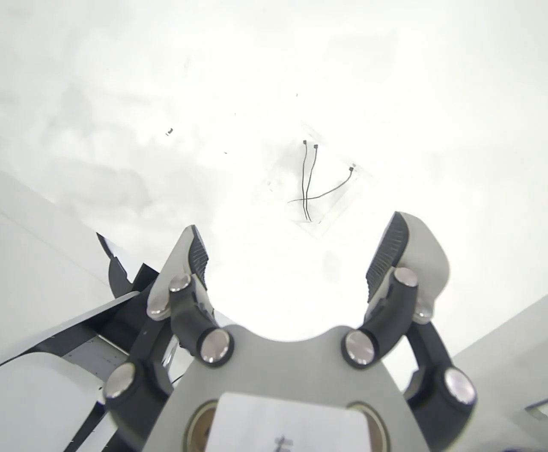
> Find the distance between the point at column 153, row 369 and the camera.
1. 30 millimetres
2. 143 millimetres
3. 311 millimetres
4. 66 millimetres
4. 66 millimetres
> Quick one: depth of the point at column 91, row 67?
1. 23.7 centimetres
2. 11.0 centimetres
1. 23.7 centimetres
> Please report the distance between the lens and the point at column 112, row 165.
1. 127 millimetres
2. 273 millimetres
2. 273 millimetres
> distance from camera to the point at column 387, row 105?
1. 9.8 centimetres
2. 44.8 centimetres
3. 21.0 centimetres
3. 21.0 centimetres
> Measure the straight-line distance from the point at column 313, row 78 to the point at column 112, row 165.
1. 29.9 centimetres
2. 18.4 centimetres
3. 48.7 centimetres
1. 29.9 centimetres
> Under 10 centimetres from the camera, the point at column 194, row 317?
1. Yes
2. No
1. Yes
